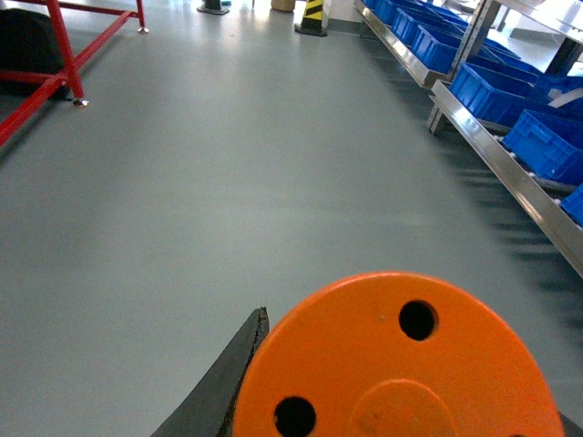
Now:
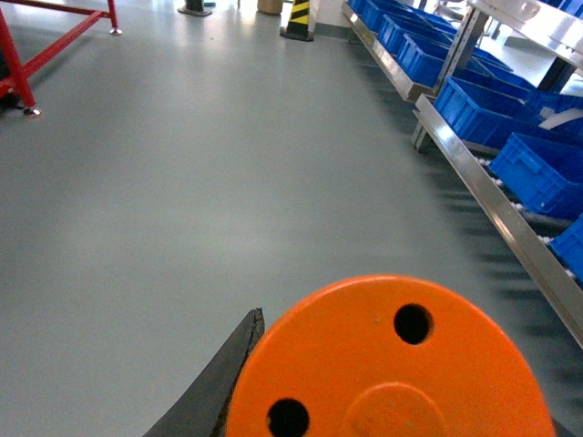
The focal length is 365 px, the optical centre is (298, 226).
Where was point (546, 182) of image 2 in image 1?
[556, 151]
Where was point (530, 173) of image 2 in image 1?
[541, 144]
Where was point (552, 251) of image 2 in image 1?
[564, 210]
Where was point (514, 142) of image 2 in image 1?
[526, 117]
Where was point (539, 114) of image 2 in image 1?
[548, 95]
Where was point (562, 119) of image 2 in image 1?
[569, 98]
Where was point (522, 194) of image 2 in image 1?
[534, 163]
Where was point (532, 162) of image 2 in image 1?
[543, 134]
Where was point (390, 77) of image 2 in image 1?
[405, 66]
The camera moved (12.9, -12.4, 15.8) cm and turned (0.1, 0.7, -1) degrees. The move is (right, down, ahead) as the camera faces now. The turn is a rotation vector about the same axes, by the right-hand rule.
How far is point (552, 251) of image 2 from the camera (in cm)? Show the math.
In image 1: (564, 210)
Lens distortion: small
Corrected for the turn = (564, 210) rotated by (-0.1, -0.7, 1) degrees = (557, 215)
Shift in y = 215 − 251 = -36 px
Pixels from centre = 215 − 226 = -11 px
Depth = (focal length × move down − pixels from centre × move ahead) / shift = (365 × (-12.4) − (-11) × 15.8) / (-36) = (-4526 − (-173.8)) / (-36) = -4352.2 / (-36) = 120.9 cm
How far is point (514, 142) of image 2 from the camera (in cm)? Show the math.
In image 1: (526, 117)
Lens distortion: small
Corrected for the turn = (526, 117) rotated by (-0.1, -0.7, 1) degrees = (522, 122)
Shift in y = 122 − 142 = -20 px
Pixels from centre = 122 − 226 = -104 px
Depth = (focal length × move down − pixels from centre × move ahead) / shift = (365 × (-12.4) − (-104) × 15.8) / (-20) = (-4526 − (-1643.2)) / (-20) = -2882.8 / (-20) = 144.1 cm
